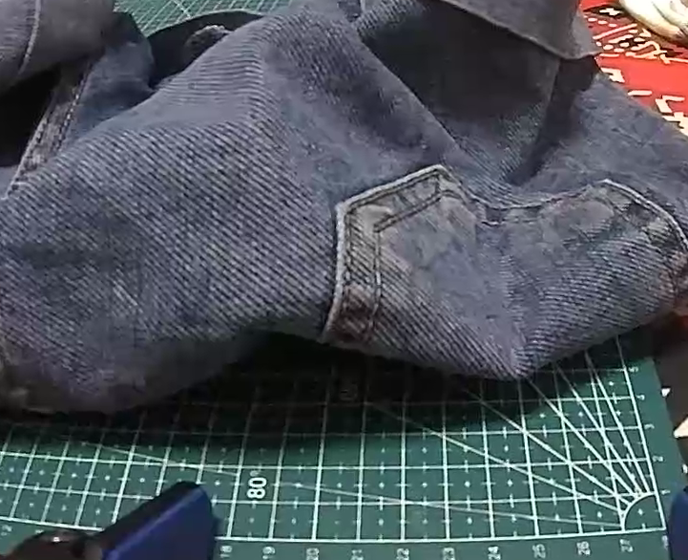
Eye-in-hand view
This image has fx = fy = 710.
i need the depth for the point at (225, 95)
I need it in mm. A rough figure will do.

158

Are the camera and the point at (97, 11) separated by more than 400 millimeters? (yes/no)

no

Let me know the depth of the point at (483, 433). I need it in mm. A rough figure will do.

171

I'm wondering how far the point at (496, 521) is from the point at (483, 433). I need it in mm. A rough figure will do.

26

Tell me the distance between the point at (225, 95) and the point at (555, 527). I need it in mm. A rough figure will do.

124

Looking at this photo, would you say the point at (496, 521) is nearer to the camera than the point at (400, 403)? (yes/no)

yes

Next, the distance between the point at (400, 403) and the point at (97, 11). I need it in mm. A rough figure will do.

173

